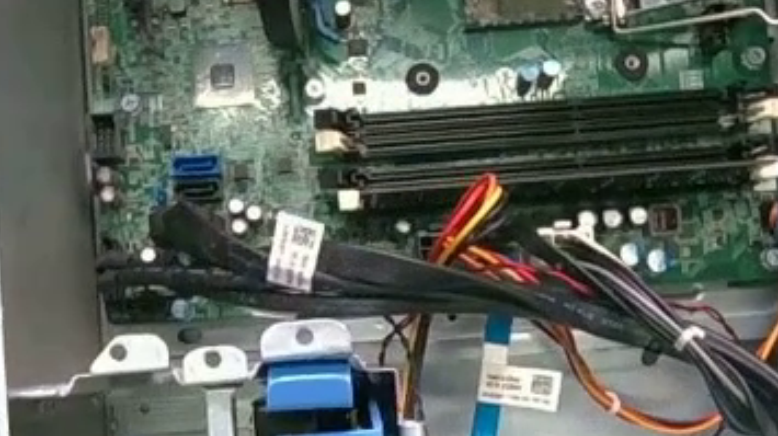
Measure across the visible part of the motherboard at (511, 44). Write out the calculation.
Real size ≈ 24.3 cm
Endpoints: (86, 44), (768, 44)
Size in pixels = 768 - 86 = 682 px
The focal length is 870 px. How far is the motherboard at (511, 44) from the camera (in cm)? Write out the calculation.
Depth = focal length × real size / size in pixels = 870 × 24.3 / 682 = 31.0 cm
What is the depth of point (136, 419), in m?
0.323
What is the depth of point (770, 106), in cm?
28.9
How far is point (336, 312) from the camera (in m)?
0.248
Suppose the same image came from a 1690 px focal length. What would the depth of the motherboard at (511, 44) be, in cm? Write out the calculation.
Depth = focal length × real size / size in pixels = 1690 × 24.3 / 682 = 60.2 cm
